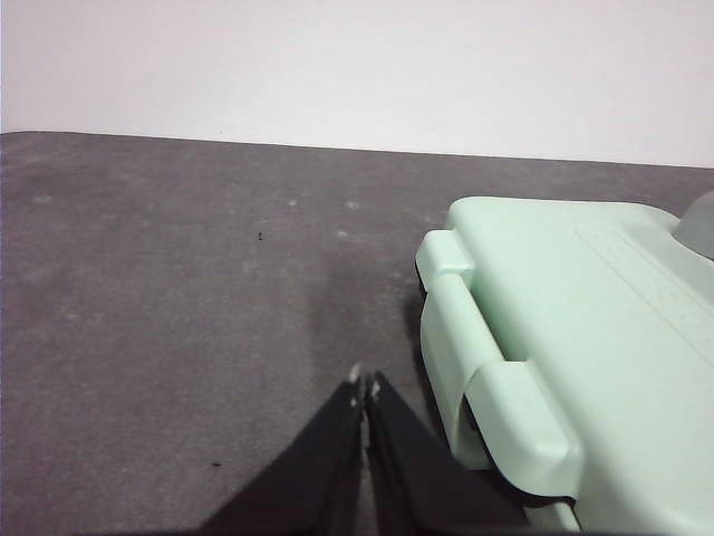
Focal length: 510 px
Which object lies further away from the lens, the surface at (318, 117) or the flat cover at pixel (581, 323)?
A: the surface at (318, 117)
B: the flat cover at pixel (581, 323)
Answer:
A
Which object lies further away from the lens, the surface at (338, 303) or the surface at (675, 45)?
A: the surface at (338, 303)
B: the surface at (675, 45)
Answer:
B
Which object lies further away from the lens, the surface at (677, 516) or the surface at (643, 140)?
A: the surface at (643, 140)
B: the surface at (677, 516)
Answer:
A
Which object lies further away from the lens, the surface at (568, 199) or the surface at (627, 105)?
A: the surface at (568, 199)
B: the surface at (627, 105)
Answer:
B
